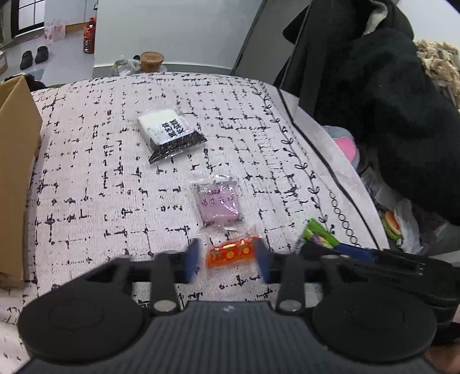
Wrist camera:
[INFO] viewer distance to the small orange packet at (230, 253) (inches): 7
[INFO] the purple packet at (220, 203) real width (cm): 4
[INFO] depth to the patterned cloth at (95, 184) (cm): 19
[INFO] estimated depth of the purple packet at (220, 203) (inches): 8
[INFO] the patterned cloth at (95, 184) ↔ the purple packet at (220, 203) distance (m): 0.13
